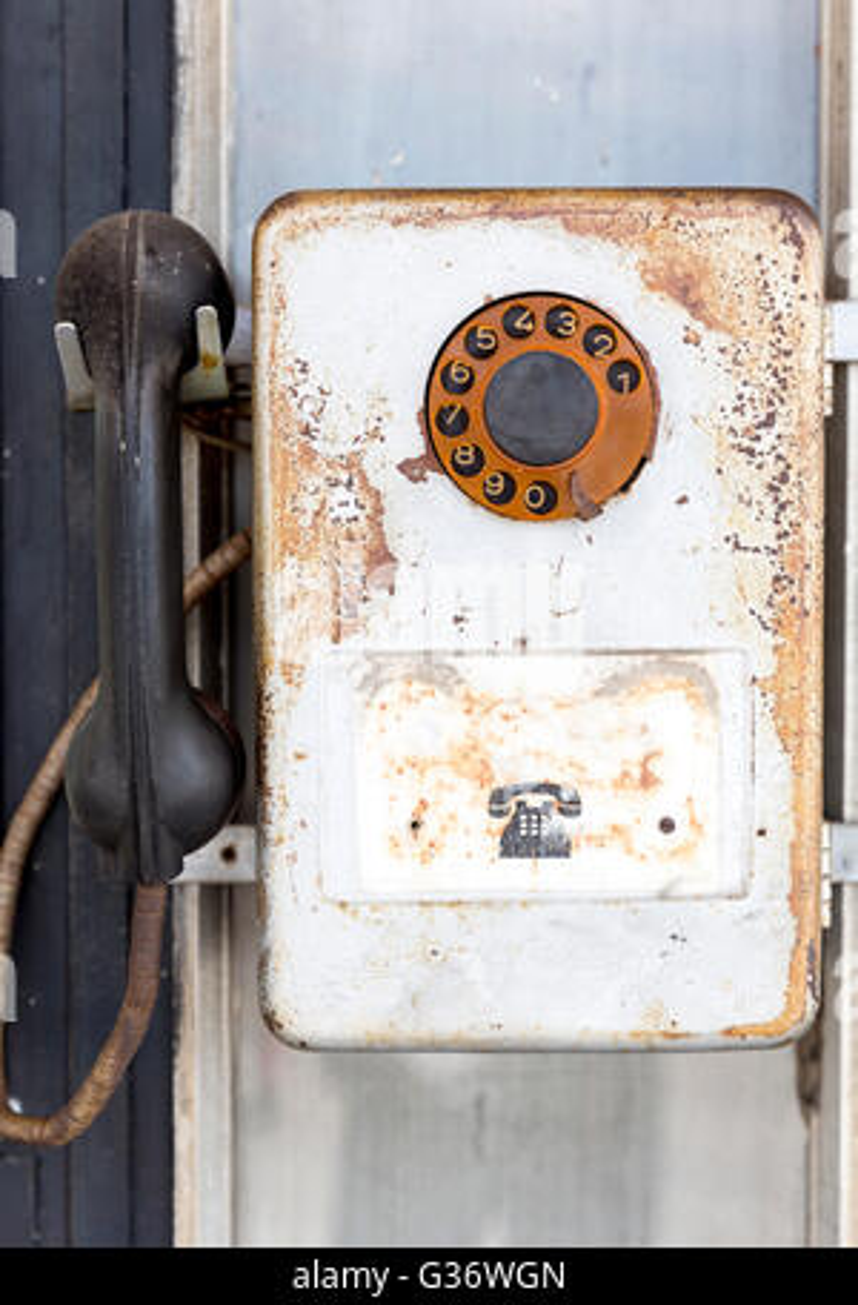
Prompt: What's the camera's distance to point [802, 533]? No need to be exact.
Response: 499 mm

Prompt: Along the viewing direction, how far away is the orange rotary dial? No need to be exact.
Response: 478 mm

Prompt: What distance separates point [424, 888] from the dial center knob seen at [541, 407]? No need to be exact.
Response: 167 mm

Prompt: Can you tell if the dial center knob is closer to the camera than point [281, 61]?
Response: yes

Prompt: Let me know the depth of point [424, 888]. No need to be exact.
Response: 503 mm

